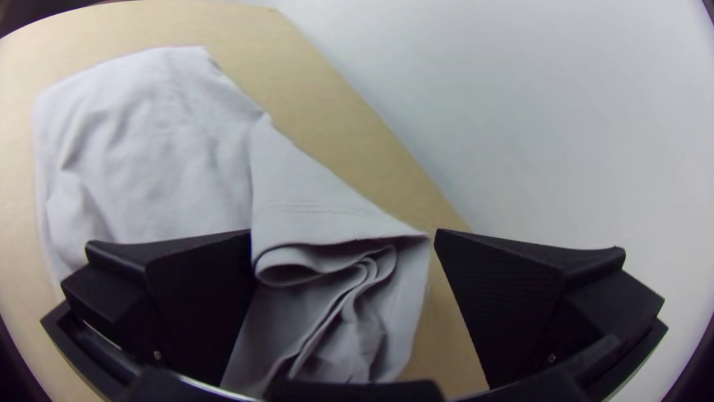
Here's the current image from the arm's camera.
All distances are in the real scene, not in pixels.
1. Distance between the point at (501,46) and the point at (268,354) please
362 millimetres
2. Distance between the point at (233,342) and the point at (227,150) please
105 millimetres
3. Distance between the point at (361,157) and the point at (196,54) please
202 millimetres
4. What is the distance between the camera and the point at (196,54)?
175 millimetres
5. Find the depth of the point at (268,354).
84 millimetres
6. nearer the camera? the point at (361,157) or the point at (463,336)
The point at (463,336)
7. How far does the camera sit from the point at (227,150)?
136 millimetres
